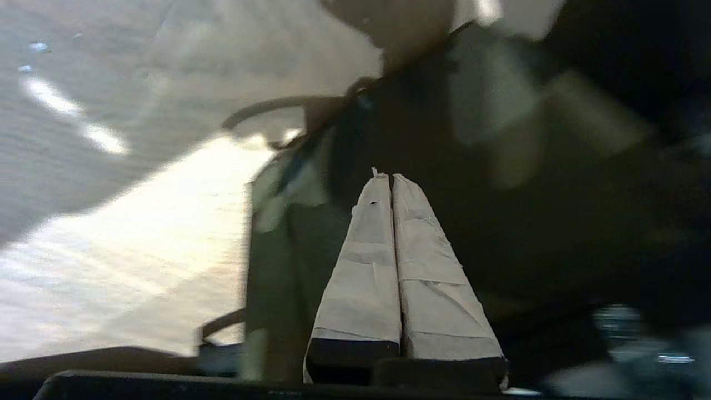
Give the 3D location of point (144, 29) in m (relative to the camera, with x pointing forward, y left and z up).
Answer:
(0.184, 0.109, 0.091)

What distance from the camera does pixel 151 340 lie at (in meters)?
0.376

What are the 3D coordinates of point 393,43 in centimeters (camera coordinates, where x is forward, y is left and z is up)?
(20.9, -2.2, 9.5)

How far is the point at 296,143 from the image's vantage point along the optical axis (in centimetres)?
24.7

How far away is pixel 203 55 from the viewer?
198 millimetres

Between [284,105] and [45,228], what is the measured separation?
7.78 inches

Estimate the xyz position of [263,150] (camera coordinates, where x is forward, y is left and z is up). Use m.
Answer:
(0.245, 0.062, 0.038)

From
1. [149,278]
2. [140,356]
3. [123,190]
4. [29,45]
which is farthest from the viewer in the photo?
[140,356]

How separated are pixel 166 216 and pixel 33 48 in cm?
12.6

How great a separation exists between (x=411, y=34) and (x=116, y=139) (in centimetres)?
19.0

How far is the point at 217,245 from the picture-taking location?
29.8cm

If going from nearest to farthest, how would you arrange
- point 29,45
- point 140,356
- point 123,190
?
point 29,45 → point 123,190 → point 140,356

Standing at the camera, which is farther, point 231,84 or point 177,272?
point 177,272

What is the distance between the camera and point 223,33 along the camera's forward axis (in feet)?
0.630

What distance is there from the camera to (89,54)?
188 millimetres

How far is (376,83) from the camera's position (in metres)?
0.226

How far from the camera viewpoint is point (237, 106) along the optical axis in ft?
0.726

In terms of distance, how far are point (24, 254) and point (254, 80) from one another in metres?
0.227

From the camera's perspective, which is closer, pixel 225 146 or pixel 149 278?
pixel 225 146

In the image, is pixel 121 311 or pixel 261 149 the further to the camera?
pixel 121 311

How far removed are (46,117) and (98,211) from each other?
0.242 feet

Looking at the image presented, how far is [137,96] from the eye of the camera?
8.12 inches
